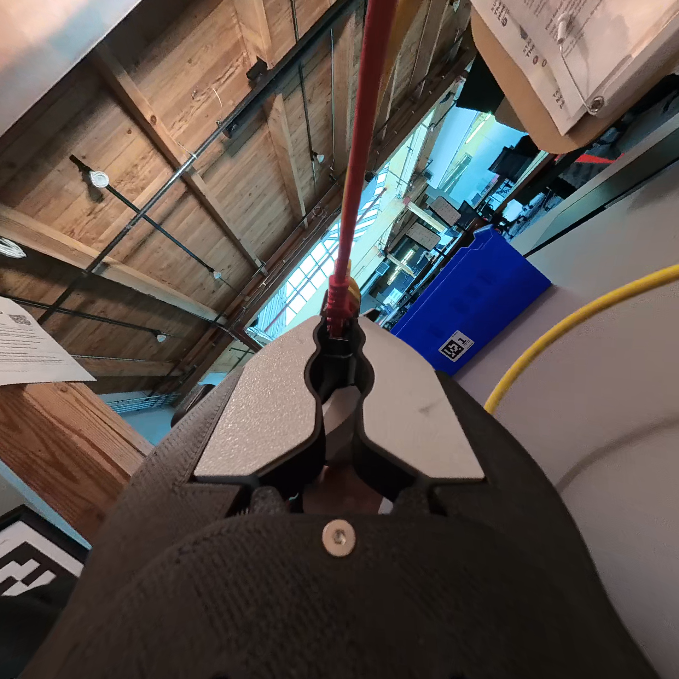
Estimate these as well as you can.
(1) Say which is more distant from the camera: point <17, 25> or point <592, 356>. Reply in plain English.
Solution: In this photo, of point <17, 25> and point <592, 356>, the more distant one is point <17, 25>.
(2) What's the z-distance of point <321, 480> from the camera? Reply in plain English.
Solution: From the viewpoint of this photo, point <321, 480> is 203 mm away.
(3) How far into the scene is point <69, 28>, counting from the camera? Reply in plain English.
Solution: From the lens, point <69, 28> is about 1068 mm away.
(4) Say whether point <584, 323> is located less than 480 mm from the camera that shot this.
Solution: Yes
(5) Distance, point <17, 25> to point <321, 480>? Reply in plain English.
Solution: From point <17, 25> to point <321, 480> it is 1966 mm.
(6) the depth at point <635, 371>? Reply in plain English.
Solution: Point <635, 371> lies at roughly 166 mm from the camera.
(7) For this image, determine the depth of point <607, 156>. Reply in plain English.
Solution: As far as I can tell, point <607, 156> is 2431 mm from the camera.
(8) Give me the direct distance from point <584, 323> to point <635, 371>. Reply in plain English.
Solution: The Euclidean distance from point <584, 323> to point <635, 371> measures 84 mm.
